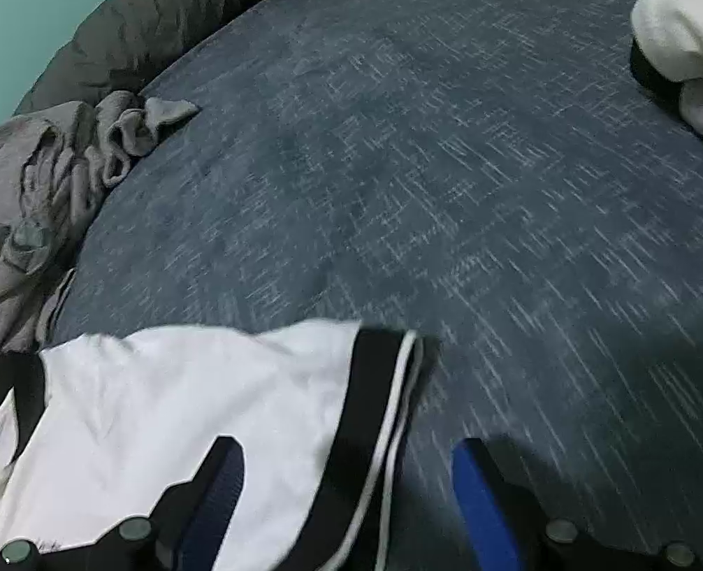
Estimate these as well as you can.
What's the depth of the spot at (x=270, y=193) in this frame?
Approx. 261 millimeters.

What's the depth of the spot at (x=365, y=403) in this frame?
Approx. 142 millimeters.

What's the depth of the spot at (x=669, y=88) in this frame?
Approx. 129 millimeters.

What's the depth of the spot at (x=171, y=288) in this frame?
Approx. 258 millimeters.

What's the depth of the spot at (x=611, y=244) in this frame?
Approx. 140 millimeters.

